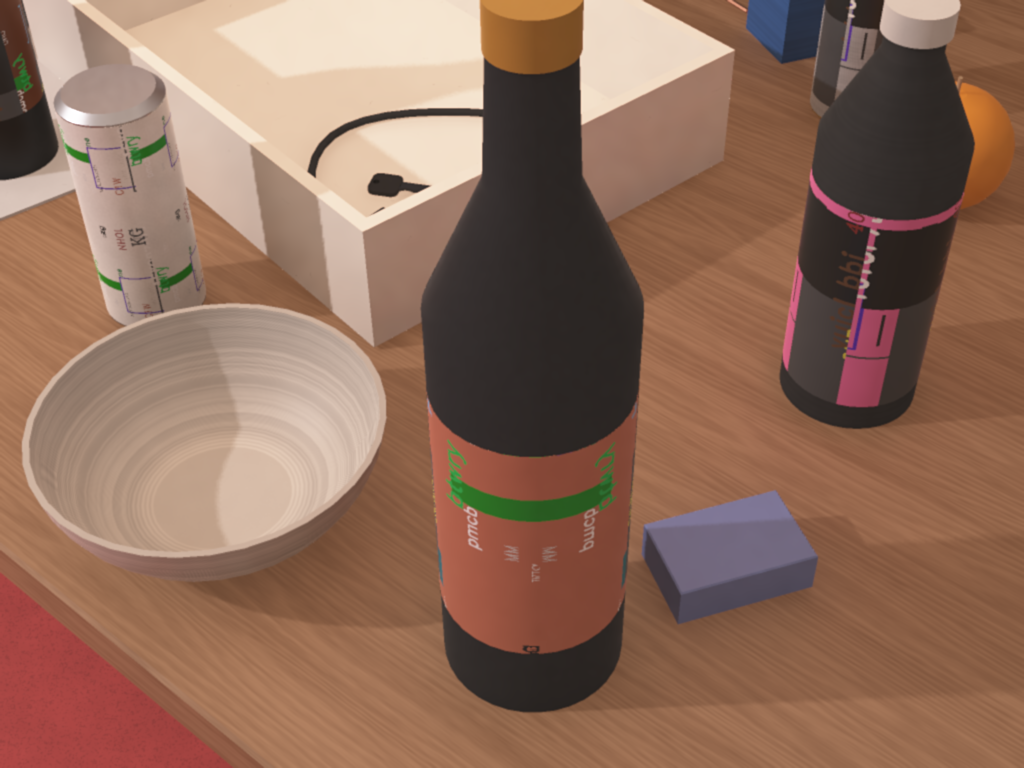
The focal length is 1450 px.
Of the two, the bottle seen at (532, 386) and the key seen at (392, 185), which is closest to the camera?
the bottle

I want the one farther from the camera, the can seen at (131, 190) or pixel (116, 8).
pixel (116, 8)

Which is the more distant of the block seen at (728, 556) and pixel (35, 122)?
pixel (35, 122)

